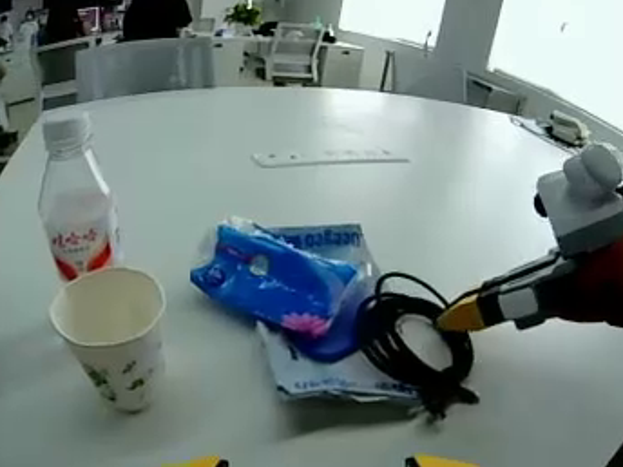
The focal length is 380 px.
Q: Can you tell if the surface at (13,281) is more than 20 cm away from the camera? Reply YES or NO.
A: YES
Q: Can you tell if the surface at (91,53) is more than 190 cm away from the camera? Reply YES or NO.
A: NO
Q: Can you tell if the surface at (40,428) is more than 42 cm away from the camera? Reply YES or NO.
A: NO
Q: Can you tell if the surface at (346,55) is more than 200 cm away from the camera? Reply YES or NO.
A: YES
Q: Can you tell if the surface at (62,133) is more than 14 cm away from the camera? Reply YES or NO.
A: YES
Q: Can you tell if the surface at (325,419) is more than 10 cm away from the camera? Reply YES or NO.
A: YES
